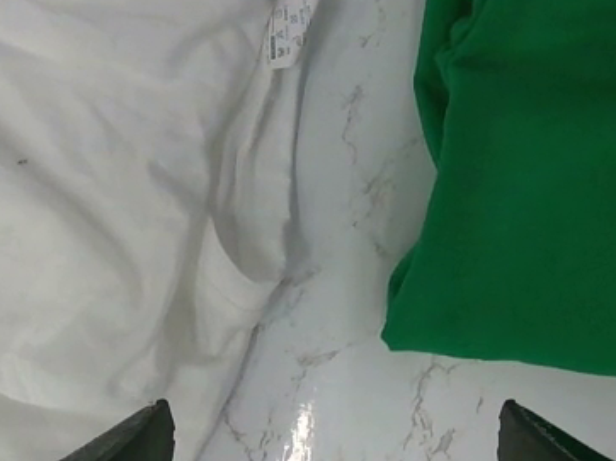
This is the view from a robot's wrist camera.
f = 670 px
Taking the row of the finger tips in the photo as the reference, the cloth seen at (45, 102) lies above it.
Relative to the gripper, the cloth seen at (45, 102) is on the left.
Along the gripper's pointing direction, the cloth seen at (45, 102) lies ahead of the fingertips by 5.3 in.
